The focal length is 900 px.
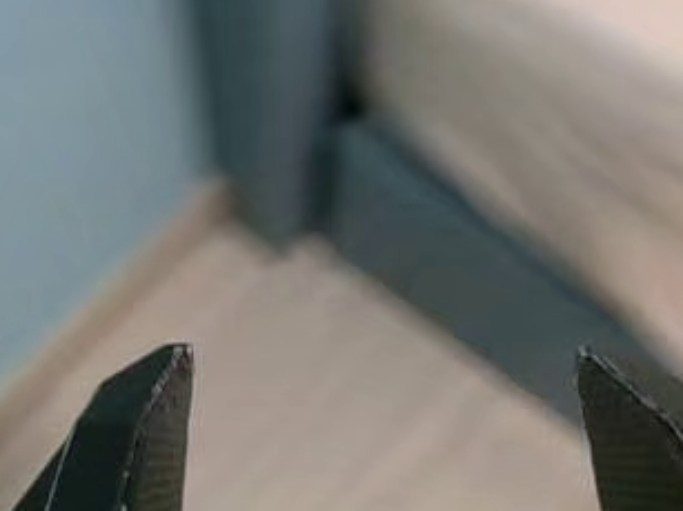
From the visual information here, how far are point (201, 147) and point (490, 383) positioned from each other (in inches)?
15.15

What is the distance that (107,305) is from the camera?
851 mm

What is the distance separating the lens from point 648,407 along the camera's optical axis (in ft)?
0.30

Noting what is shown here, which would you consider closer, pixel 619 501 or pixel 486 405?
pixel 619 501

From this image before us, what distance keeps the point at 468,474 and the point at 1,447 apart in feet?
1.49

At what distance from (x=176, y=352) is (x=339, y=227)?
824 millimetres

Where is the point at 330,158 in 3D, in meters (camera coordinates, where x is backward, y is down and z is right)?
(-0.839, -0.090, -0.011)

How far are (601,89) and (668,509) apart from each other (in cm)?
53.1

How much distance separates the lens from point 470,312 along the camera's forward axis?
0.87 m

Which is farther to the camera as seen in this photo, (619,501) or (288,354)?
(288,354)

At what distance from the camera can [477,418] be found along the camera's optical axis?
921 mm

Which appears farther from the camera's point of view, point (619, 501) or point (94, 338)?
point (94, 338)

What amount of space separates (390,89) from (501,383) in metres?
0.35

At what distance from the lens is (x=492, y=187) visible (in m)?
0.73

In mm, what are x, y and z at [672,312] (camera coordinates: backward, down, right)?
(-662, 41, 240)

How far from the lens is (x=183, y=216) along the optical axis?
87.4 centimetres

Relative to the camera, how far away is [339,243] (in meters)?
0.96

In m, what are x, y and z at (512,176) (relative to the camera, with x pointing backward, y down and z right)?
(-0.702, -0.061, 0.132)

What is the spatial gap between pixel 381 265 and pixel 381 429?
0.547ft

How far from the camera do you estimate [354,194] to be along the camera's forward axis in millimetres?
858

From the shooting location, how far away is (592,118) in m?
0.60
